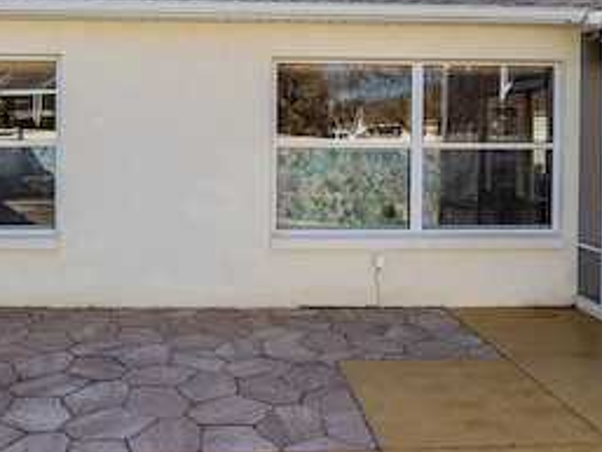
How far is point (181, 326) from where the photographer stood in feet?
21.6

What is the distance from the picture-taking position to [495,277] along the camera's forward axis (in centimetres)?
765

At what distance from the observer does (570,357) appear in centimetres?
614

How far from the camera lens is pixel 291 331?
6.59 metres

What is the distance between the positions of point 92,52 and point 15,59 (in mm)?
899

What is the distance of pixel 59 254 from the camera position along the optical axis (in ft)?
22.8

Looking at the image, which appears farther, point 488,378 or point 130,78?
point 130,78

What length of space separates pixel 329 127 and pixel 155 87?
1.99 metres

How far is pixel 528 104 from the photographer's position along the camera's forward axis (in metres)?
7.49

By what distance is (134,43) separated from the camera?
6.69 m

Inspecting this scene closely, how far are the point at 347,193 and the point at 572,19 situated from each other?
309 cm

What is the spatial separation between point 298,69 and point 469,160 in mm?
2237

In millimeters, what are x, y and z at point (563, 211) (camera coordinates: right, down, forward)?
(2987, -210, 7647)

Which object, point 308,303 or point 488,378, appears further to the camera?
point 308,303

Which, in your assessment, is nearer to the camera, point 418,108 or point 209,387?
point 209,387

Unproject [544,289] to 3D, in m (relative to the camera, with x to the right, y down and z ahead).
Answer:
(2.77, 0.67, 7.76)

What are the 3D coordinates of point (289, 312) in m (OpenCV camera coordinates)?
(-0.15, 0.91, 7.20)

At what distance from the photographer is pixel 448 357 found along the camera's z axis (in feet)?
19.8

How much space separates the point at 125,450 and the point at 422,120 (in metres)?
4.85

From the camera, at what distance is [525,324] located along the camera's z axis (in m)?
7.09

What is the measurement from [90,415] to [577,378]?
388 cm
